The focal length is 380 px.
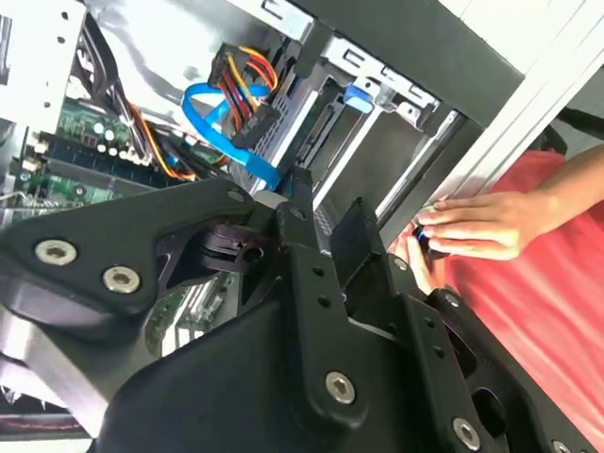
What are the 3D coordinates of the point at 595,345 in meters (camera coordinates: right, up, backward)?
(0.446, -0.183, -0.559)

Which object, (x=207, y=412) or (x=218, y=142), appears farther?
(x=218, y=142)

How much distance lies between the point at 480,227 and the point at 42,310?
1.587ft

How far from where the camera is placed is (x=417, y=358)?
0.079 metres

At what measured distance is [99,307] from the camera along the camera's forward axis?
2.41 inches

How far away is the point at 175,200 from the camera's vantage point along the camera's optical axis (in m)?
0.095

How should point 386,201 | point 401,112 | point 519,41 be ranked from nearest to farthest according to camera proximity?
1. point 401,112
2. point 386,201
3. point 519,41

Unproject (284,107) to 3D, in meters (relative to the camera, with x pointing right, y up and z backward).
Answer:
(-0.010, 0.079, -0.251)

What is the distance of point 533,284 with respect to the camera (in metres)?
0.641

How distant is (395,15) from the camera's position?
17.8 centimetres

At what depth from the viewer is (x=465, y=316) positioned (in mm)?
111

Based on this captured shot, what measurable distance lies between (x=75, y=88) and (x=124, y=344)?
1.012 feet

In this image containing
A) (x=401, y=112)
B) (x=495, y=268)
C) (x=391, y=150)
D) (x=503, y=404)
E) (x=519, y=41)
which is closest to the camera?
(x=503, y=404)

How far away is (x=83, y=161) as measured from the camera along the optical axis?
314 mm

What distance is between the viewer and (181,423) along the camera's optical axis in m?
0.054

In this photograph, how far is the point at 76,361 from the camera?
0.061 m

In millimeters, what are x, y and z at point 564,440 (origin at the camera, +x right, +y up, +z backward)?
(56, -46, -79)

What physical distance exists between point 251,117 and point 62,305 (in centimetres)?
13.0

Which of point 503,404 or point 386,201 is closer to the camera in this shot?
point 503,404

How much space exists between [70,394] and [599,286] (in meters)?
0.712

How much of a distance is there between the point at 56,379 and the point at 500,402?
96mm

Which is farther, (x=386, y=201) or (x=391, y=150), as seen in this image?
(x=391, y=150)

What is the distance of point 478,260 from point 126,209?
2.460 feet
